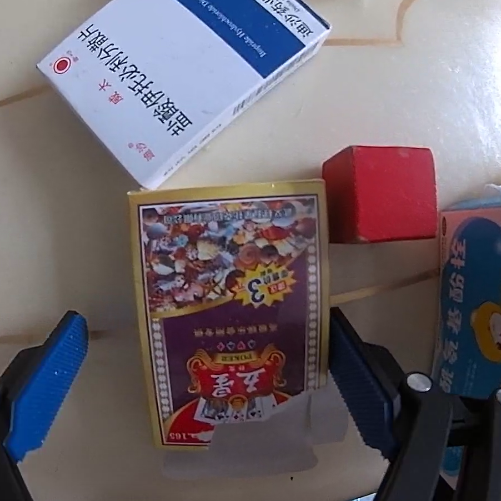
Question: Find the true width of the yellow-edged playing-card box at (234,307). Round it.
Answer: Close to 6 cm.

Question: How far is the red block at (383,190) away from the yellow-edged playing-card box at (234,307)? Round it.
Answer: Around 6 cm.

